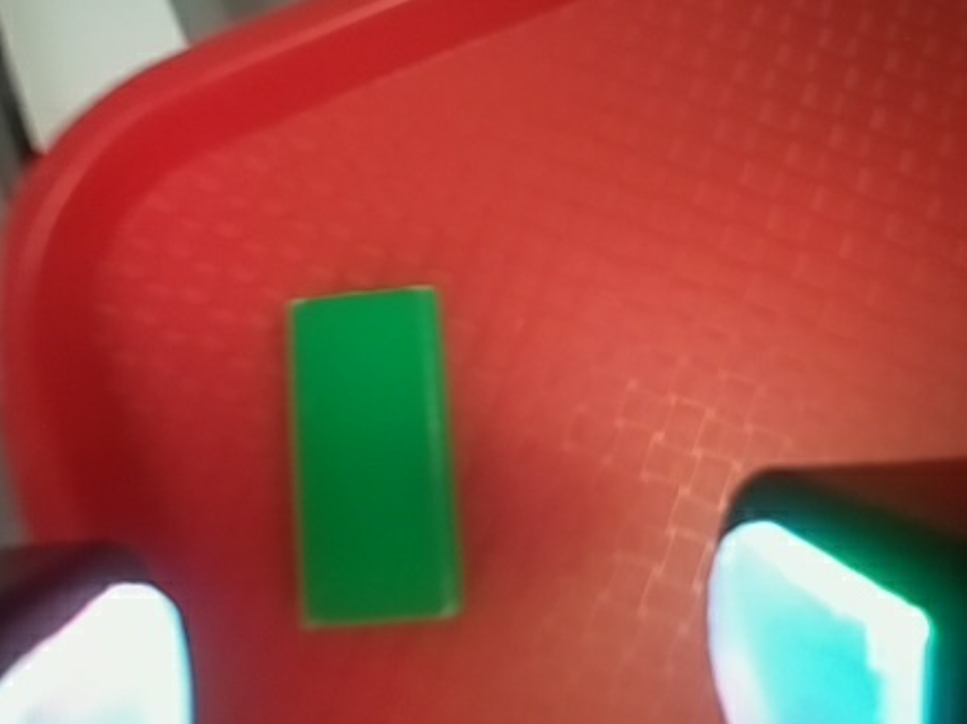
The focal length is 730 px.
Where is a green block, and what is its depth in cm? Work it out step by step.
Location: (373, 456)
Edges: (361, 294), (383, 624)
Apparent size = sqrt((383 - 361)^2 + (624 - 294)^2) = 331 px
Actual size ≈ 6.0 cm
Distance from the camera = focal length * actual size / apparent size = 730 * 6.0 / 331 = 13.2 cm
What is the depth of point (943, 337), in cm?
15.0
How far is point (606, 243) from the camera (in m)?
0.15
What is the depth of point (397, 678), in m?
0.14
